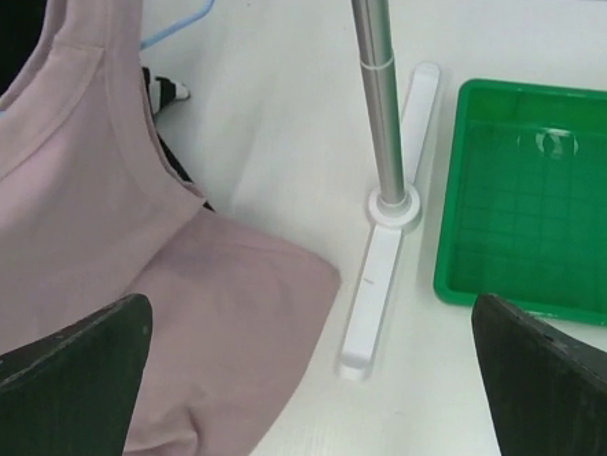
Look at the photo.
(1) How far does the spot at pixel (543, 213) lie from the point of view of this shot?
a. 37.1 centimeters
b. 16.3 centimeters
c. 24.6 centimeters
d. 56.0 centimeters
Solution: d
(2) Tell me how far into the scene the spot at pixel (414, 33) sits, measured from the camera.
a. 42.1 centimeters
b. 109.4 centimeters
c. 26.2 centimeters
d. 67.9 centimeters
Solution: d
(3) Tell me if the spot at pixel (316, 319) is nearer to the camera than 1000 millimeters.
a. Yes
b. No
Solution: a
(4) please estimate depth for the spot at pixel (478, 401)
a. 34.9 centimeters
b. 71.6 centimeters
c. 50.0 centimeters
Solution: c
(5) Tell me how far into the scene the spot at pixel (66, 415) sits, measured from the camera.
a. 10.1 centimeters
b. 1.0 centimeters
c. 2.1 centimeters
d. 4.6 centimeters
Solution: a
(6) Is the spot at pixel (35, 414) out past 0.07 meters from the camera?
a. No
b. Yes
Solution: b
